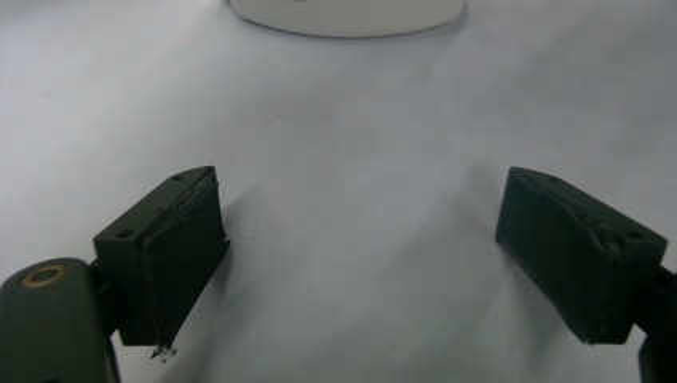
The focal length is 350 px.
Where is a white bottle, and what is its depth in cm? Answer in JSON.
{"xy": [347, 16], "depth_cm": 14.1}
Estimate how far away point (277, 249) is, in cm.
10.0
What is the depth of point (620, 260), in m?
0.060
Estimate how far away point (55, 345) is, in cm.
4.5
